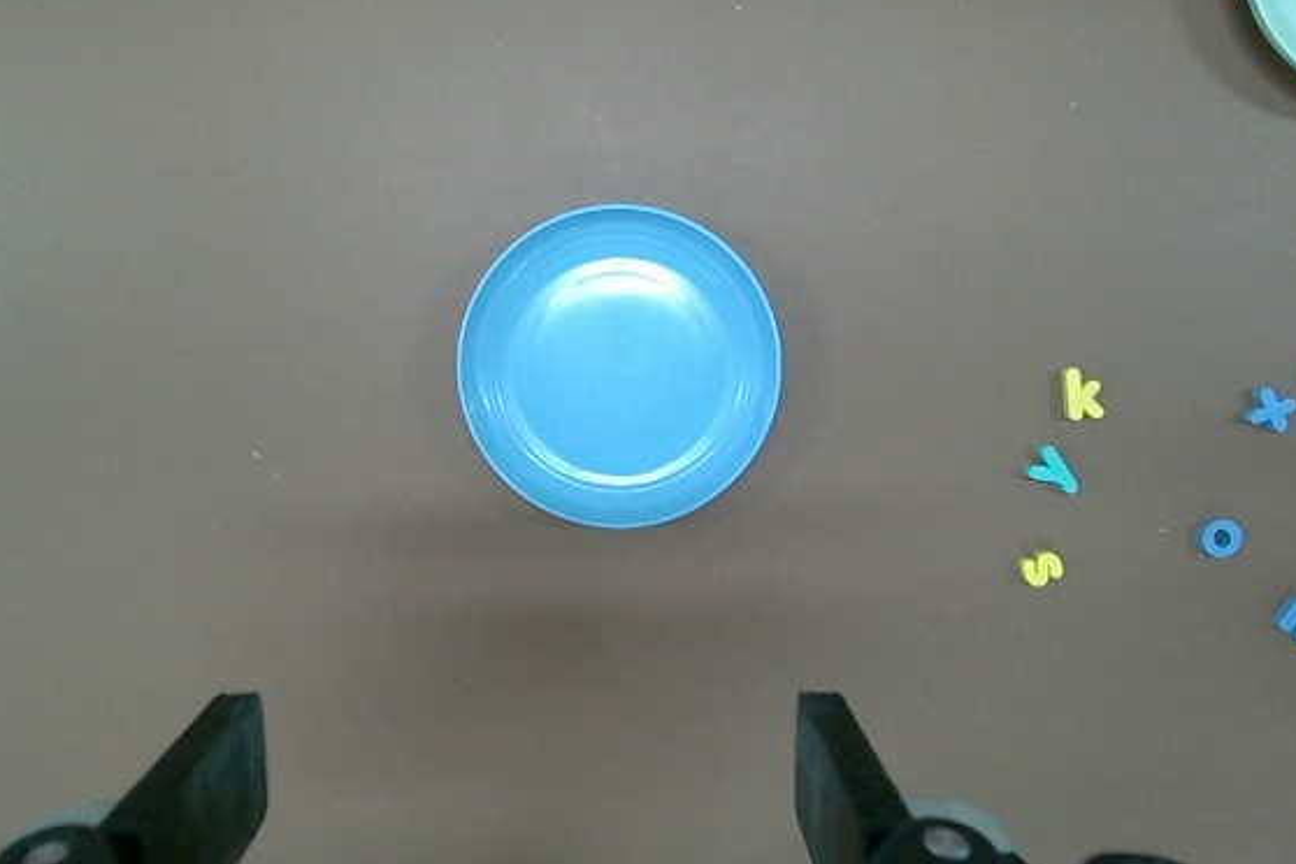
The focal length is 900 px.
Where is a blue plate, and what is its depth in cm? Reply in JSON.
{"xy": [621, 365], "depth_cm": 56.7}
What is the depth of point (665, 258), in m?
0.56
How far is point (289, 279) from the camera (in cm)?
57.2
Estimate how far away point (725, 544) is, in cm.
57.8
